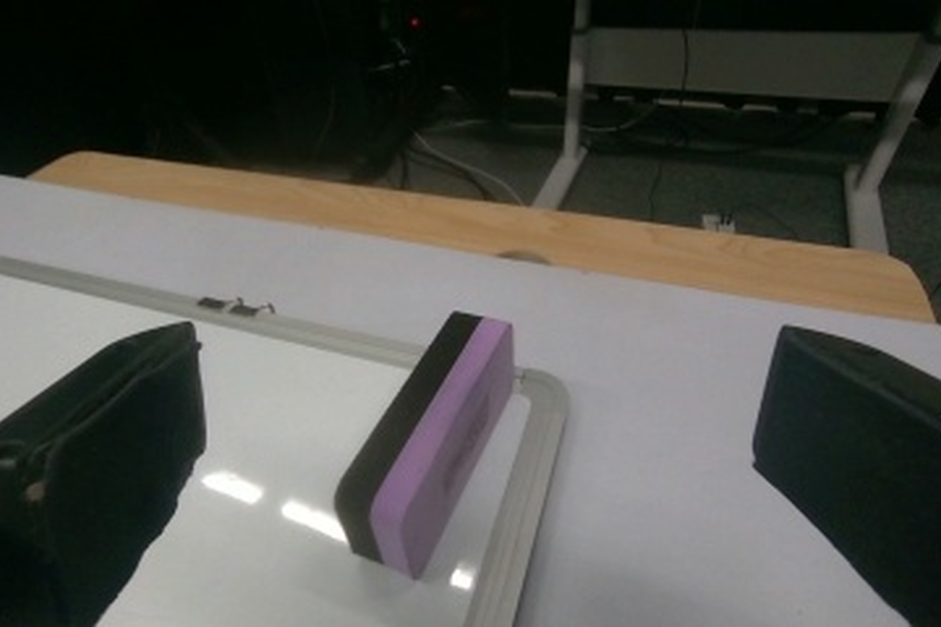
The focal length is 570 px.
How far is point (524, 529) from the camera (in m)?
0.233
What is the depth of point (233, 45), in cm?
147.6
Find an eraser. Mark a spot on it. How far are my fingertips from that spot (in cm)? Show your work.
Where the fingertips would meet: at (464, 346), depth ≈ 11.2 cm
Eraser: at (432, 445), depth ≈ 21.0 cm
Forward = object depth - fingertip depth = 21.0 - 11.2 = 9.8 cm
Right of the fingertips ≈ -0.4 cm
Down from the fingertips ≈ 4.2 cm
Straight-line distance = √(forward² + right² + down²) = √(9.8² + (-0.4)² + 4.2²) = 10.7 cm
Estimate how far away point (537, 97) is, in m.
2.071
